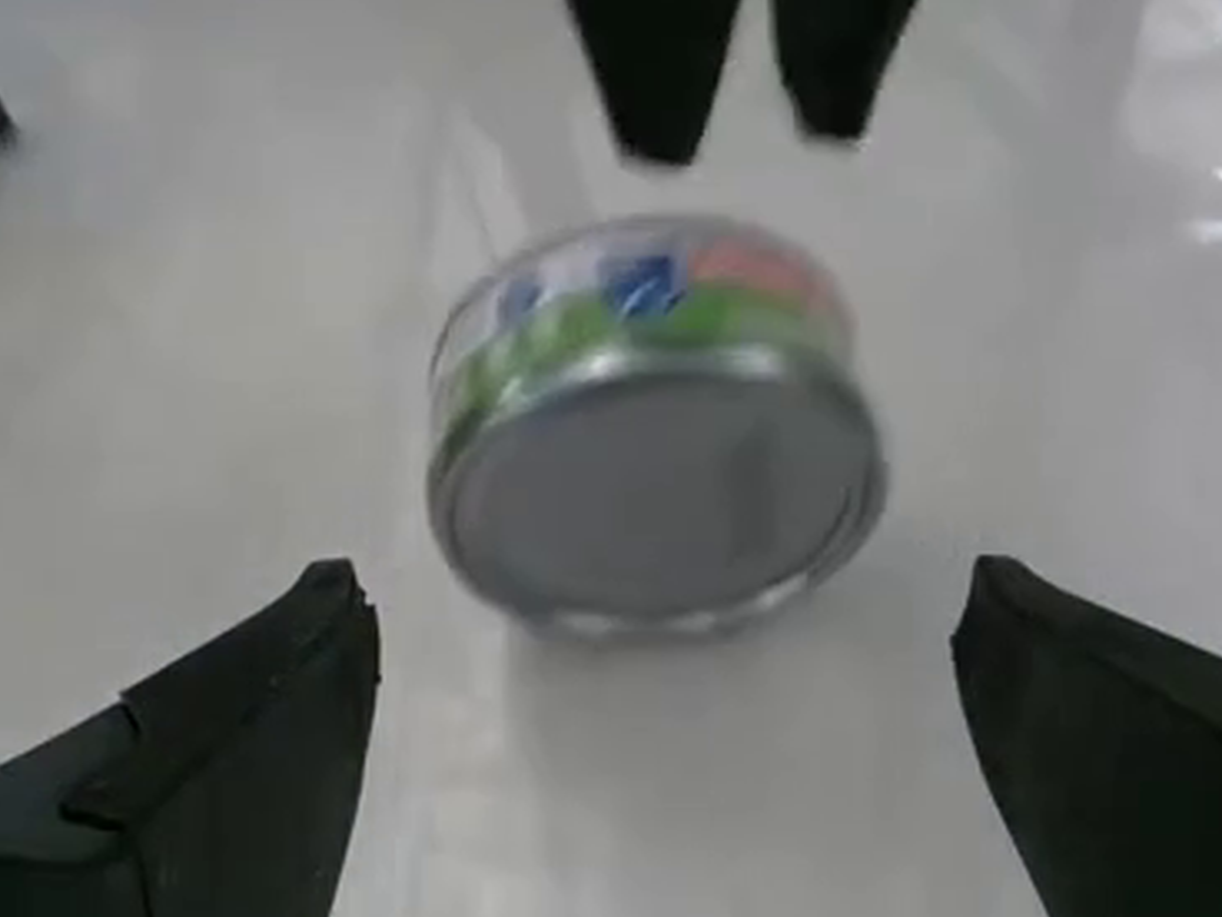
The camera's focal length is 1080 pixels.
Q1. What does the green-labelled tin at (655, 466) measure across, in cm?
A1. 7.5cm

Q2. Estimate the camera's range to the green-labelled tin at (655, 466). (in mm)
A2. 186mm

